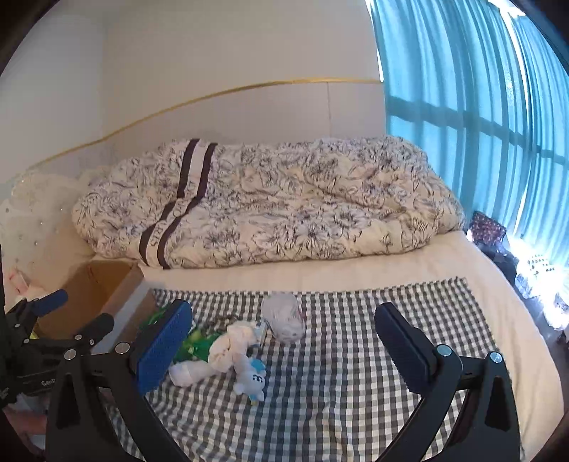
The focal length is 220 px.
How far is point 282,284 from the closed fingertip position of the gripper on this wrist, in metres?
0.389

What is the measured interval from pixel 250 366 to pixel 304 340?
11.6 centimetres

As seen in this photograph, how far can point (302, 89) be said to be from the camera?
102.1 centimetres

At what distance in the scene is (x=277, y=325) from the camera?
1.099 ft

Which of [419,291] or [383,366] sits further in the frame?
[419,291]

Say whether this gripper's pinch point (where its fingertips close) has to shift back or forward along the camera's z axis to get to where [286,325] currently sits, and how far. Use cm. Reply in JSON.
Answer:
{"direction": "forward", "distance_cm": 20.6}

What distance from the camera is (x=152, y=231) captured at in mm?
666

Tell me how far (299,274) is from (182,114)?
4.136 ft

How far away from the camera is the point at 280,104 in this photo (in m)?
1.075

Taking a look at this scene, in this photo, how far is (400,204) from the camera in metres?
0.536

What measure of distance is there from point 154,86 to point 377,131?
1.486 metres

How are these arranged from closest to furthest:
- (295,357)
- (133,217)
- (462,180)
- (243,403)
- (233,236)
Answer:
(243,403)
(295,357)
(233,236)
(133,217)
(462,180)

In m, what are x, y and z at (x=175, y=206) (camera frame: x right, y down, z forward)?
(-0.433, -0.128, 0.787)

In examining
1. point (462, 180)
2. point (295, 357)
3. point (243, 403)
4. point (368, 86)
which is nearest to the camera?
point (243, 403)

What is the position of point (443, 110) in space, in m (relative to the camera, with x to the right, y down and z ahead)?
(1.049, -0.846, 0.971)

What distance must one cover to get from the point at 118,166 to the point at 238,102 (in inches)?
29.58

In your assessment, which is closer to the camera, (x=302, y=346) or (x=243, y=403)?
(x=243, y=403)

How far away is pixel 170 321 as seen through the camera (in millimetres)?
83

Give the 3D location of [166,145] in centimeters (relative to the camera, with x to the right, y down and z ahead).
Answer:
(-57.1, -44.7, 88.0)

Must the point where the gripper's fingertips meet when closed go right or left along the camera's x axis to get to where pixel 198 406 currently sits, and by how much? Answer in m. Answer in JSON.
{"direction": "left", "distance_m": 0.139}

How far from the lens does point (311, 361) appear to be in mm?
323

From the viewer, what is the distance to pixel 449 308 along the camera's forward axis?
1.122 ft

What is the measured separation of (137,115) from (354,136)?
4.907 feet

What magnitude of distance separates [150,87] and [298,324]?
166.4 centimetres

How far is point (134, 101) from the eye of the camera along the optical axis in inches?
42.17

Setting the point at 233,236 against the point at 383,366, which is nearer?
the point at 383,366

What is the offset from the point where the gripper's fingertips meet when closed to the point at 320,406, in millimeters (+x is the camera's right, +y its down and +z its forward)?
(51, 205, 115)
